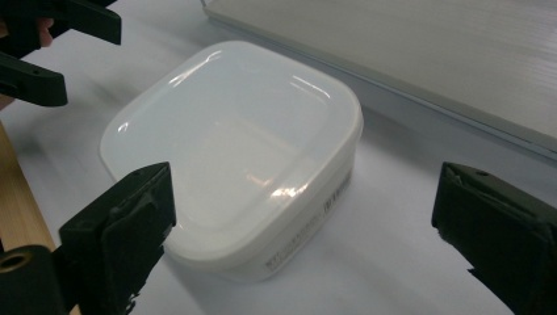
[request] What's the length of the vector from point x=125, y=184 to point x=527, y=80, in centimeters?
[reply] Best guess: 23.1 centimeters.
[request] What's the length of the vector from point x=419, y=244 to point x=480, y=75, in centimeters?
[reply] Best guess: 12.3 centimeters.
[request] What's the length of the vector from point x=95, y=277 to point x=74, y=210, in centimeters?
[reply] Best guess: 20.3 centimeters.
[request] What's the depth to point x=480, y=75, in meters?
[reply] That's 0.190 meters.
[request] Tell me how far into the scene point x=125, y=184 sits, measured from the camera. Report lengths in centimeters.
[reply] Looks like 7.3 centimeters.
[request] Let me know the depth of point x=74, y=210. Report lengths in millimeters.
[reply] 220 millimeters or so.
